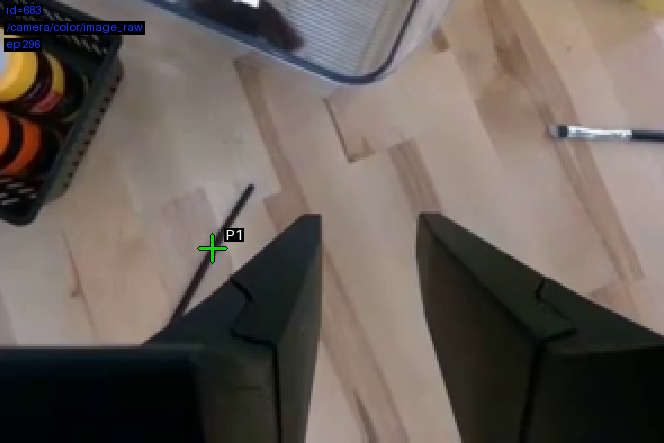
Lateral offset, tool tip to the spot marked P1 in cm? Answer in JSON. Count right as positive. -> {"right_cm": -8.3}
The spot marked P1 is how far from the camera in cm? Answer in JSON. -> {"estimate_cm": 31.0}
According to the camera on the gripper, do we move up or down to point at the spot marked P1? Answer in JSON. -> {"estimate": "down"}
